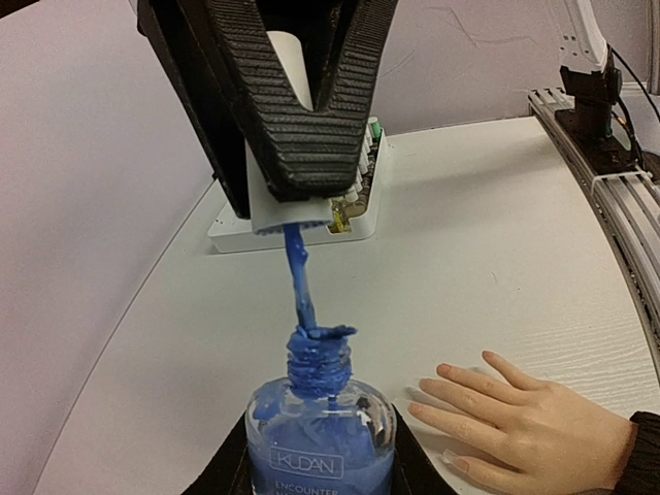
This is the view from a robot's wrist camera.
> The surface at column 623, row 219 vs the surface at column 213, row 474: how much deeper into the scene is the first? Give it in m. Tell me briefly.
The surface at column 623, row 219 is farther by 0.248 meters.
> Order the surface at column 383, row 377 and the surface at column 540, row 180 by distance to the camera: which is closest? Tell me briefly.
It's the surface at column 383, row 377.
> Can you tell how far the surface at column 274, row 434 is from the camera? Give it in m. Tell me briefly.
It's about 0.064 meters away.
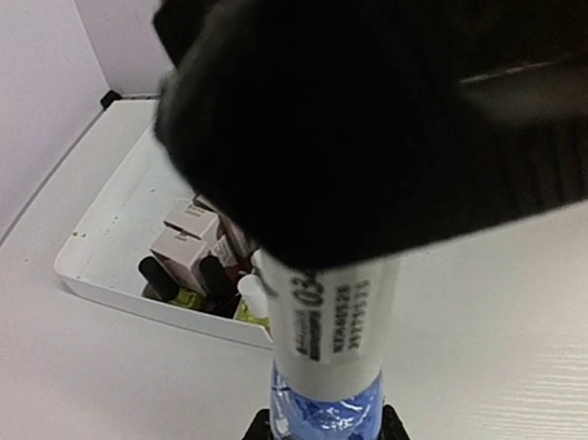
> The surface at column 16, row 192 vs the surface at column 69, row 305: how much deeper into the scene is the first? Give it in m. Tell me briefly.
The surface at column 16, row 192 is farther by 0.118 meters.
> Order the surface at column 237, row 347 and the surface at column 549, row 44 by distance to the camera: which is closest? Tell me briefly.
It's the surface at column 549, row 44.
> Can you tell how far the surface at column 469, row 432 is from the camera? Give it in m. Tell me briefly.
It's about 0.243 meters away.
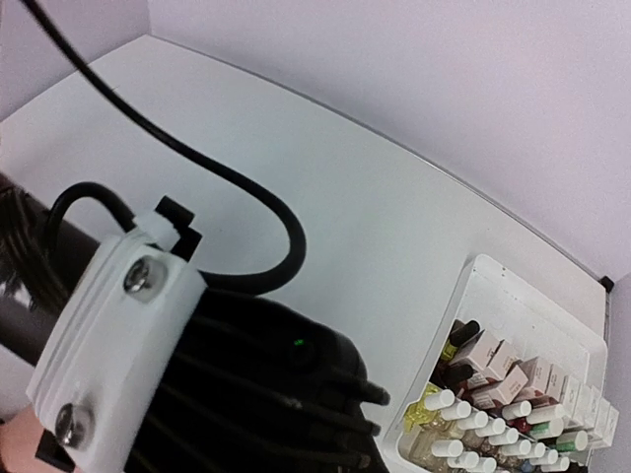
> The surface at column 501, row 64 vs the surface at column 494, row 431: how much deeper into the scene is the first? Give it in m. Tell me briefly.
The surface at column 501, row 64 is farther by 0.127 meters.
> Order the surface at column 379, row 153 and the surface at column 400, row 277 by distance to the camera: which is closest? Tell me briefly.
It's the surface at column 400, row 277.
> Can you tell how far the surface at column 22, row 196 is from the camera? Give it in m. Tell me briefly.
It's about 0.089 meters away.
